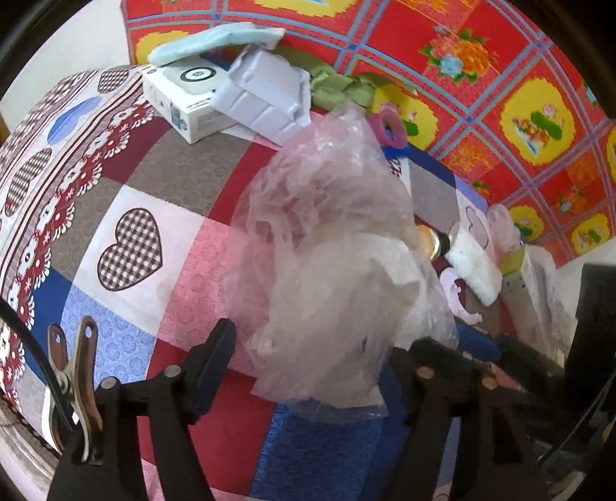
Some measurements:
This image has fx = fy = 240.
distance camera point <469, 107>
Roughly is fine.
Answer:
16 cm
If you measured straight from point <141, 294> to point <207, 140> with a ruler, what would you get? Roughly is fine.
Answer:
13 cm
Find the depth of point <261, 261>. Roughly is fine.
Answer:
13 cm
